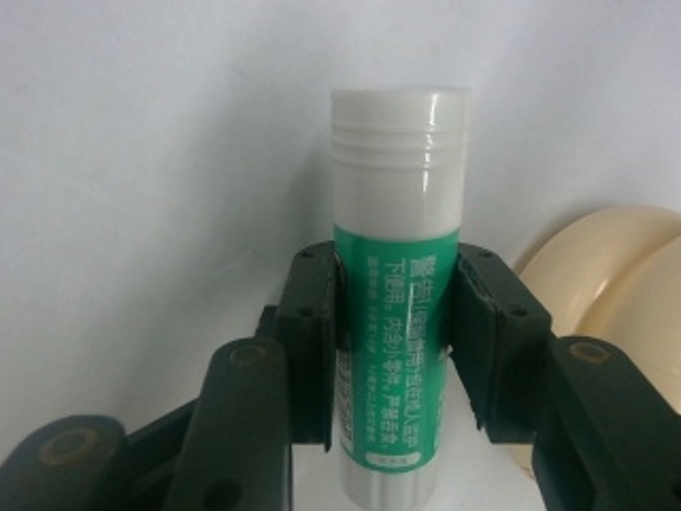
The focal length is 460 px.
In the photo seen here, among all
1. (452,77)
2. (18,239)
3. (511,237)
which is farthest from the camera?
(511,237)

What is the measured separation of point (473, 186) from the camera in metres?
0.139

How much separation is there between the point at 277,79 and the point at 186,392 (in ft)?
0.261

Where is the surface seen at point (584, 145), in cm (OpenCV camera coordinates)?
(8.3, -3.7, 15.4)

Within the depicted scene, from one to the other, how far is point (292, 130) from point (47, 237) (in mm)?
58

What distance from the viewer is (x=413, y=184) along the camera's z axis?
0.259 feet

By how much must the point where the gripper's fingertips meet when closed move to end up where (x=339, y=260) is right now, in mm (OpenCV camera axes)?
(-12, -5, -21)

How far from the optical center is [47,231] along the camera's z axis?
0.320ft

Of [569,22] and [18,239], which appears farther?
[569,22]

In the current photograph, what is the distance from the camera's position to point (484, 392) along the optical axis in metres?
0.077

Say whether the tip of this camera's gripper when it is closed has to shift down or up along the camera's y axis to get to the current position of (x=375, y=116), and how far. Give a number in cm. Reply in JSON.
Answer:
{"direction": "up", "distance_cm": 2.9}

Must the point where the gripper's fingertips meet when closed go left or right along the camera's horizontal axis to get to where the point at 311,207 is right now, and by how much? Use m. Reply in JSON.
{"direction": "left", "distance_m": 0.019}

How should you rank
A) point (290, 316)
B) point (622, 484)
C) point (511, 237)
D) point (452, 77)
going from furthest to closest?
point (511, 237) → point (452, 77) → point (290, 316) → point (622, 484)

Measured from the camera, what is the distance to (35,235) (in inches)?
3.81

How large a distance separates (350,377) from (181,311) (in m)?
0.045

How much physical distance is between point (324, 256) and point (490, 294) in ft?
0.115

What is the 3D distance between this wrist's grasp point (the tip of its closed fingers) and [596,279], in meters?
0.059

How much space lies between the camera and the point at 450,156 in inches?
3.16

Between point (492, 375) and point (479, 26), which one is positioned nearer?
point (492, 375)

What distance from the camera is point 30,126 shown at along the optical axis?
0.093 m

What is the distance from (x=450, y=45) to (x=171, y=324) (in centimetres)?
10.4

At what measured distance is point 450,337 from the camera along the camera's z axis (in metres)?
0.094

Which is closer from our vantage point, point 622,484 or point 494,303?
point 622,484

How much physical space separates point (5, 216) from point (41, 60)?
0.104ft

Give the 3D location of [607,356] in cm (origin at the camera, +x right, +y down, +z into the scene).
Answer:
(4.0, 1.5, 6.7)

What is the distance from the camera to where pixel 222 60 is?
0.104m

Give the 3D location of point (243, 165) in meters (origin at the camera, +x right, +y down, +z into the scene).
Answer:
(-0.023, -0.022, 0.111)
